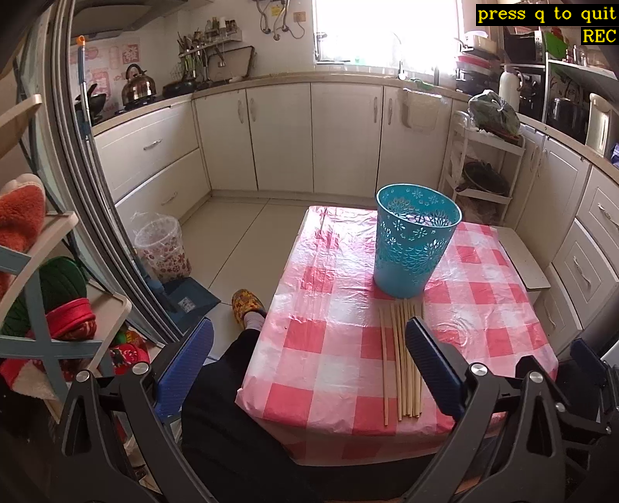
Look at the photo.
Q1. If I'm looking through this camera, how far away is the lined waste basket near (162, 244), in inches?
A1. 32.8 inches

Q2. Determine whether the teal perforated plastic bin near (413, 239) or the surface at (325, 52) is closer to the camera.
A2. the teal perforated plastic bin near (413, 239)

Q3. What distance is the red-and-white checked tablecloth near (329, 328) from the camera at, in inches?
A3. 13.6 inches

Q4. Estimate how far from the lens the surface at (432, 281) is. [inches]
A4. 16.0 inches

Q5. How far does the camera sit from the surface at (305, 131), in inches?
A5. 46.6 inches

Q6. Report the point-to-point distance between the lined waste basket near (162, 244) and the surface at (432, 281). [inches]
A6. 36.7 inches

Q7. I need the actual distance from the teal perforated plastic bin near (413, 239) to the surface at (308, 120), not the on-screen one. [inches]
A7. 43.1 inches

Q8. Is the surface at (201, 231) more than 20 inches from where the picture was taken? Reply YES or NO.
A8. YES

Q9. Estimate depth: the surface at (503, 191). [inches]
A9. 34.7 inches

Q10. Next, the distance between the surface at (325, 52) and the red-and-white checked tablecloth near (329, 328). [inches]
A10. 70.9 inches

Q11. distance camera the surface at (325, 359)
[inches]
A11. 12.0 inches

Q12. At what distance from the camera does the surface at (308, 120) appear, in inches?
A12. 44.8 inches

